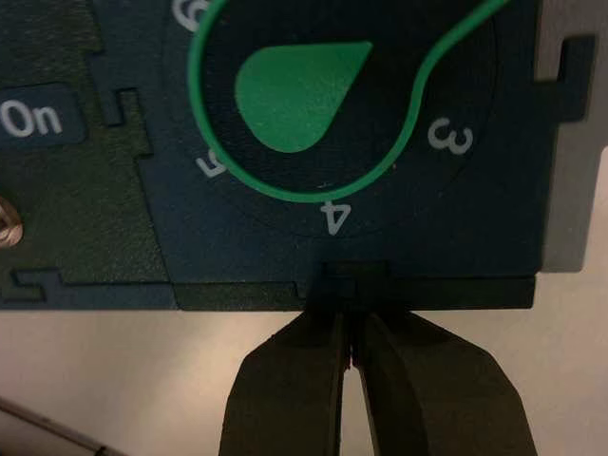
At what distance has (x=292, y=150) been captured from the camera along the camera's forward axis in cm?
9.4

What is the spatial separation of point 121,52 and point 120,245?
0.050 meters

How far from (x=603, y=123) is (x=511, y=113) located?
0.068 ft

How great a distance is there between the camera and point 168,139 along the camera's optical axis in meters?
0.098

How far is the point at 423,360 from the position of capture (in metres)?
0.079

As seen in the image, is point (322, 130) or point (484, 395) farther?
point (322, 130)

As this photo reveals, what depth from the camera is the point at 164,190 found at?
10.3cm

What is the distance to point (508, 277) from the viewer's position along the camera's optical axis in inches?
3.94

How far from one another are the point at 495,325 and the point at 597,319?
47mm

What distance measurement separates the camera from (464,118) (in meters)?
0.086

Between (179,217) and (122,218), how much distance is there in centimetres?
1.6

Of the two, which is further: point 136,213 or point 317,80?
point 136,213

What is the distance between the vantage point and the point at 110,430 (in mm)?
298

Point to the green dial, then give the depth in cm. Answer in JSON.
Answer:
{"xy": [302, 91], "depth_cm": 8.8}

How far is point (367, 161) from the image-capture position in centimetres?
9.3

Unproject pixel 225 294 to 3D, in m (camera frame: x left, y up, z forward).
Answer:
(0.022, -0.019, 0.114)

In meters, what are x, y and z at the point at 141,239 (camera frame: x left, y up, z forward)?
(0.044, -0.003, 0.111)

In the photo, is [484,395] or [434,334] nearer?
[484,395]
